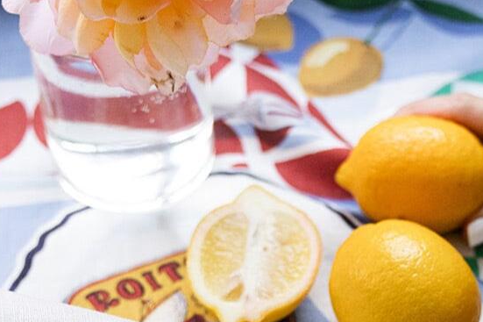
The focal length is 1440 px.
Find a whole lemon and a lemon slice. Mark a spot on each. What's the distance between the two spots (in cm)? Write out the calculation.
Whole lemon: at (421, 173), depth: about 63.6 cm
Lemon slice: at (252, 261), depth: about 62.2 cm
Offset in the image plane: about 8.3 cm
Depth offset = 63.6 - 62.2 = 1.4 cm
Total distance = sqrt(offset in the image plane^2 + depth offset^2) = sqrt(8.3^2 + 1.4^2) = 8.4 cm
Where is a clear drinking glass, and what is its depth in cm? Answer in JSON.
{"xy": [124, 136], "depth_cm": 63.1}
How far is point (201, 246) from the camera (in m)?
0.62
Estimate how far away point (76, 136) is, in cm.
63.4
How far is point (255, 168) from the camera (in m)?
0.69
